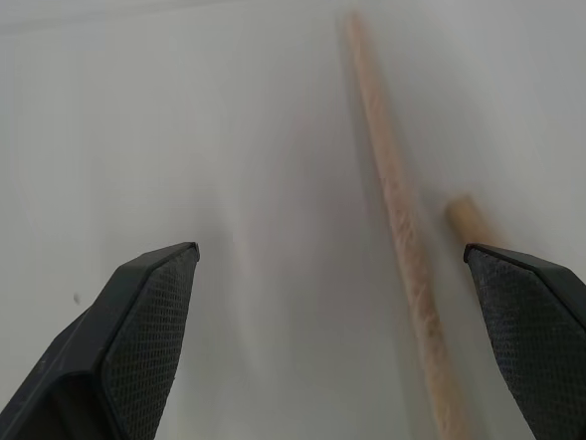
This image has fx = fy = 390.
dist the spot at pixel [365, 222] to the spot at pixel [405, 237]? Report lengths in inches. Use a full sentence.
A string stretched from the spot at pixel [365, 222] to the spot at pixel [405, 237] would measure 0.5in.
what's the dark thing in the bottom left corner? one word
Gripper
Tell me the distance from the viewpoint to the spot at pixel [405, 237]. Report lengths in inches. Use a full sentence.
Looking through the camera, the spot at pixel [405, 237] is about 4.9in away.
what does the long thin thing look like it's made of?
It looks like wood.
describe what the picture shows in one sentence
A blurry close-up of a long, thin tan stick and the end of a second tan piece on a pale surface, with two dark textured gripper fingers at the lower edges.
